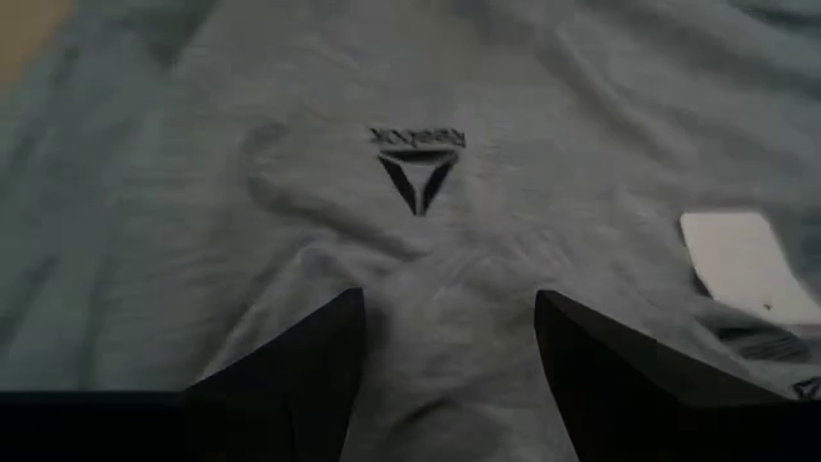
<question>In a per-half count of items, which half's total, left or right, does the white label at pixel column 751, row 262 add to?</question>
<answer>Right.</answer>
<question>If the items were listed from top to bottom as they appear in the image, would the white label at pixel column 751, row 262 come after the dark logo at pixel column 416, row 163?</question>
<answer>Yes.</answer>
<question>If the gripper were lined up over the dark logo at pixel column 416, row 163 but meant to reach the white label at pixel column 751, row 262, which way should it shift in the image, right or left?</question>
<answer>Right.</answer>
